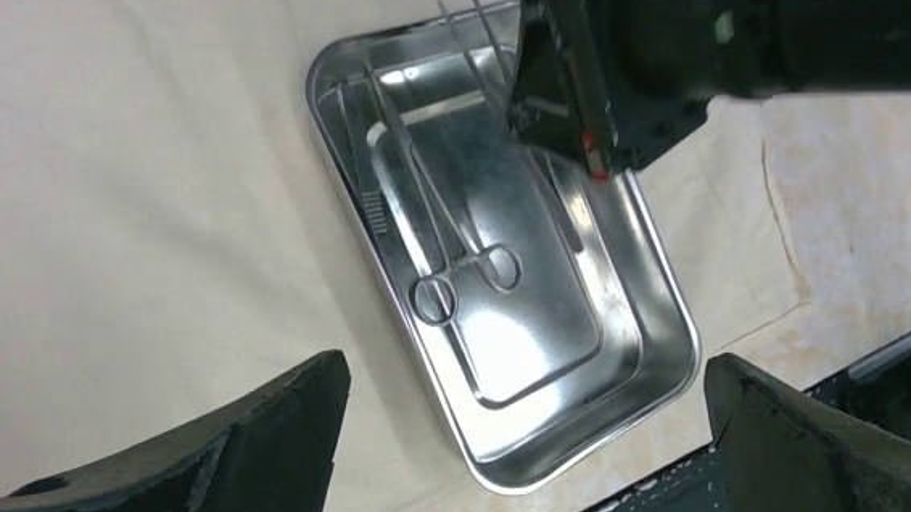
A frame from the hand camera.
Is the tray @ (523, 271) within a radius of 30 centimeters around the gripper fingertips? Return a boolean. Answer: True
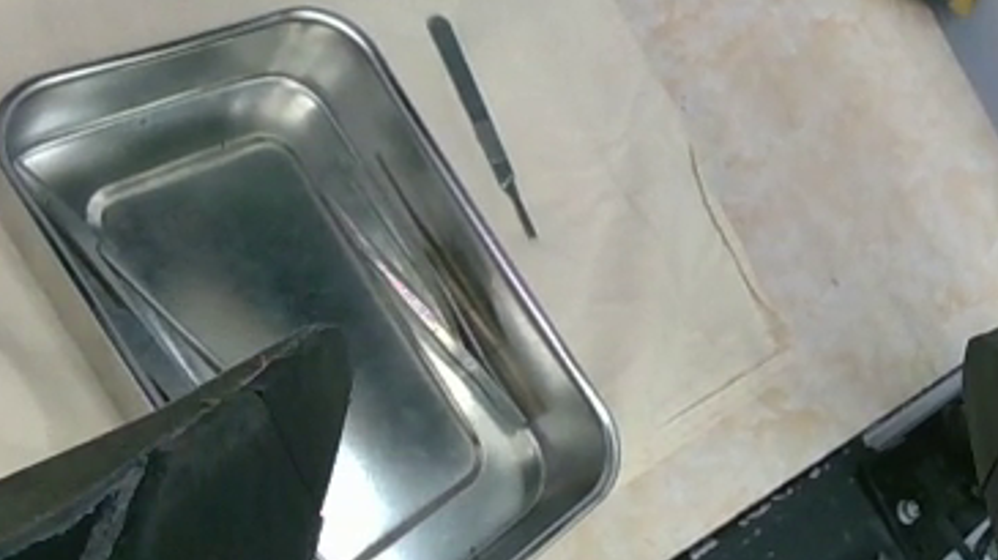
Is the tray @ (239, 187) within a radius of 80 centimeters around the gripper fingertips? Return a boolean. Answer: True
